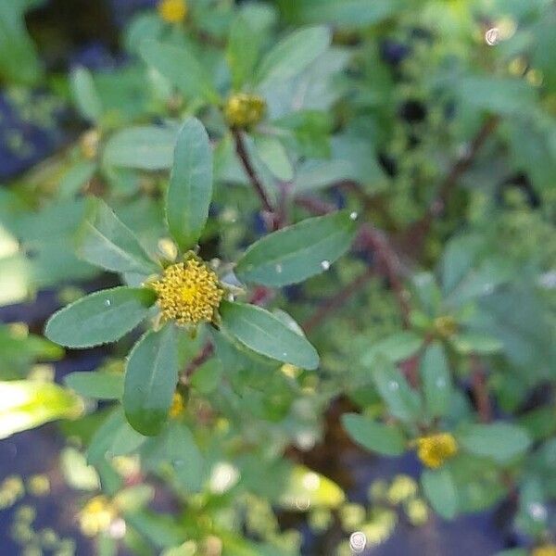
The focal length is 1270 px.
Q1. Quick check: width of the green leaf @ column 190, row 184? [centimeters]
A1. 0.8

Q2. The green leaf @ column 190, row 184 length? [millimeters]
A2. 26

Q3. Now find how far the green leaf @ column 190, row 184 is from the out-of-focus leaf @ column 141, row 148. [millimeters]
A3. 49

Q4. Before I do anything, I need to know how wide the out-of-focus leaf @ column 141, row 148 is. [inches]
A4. 0.4

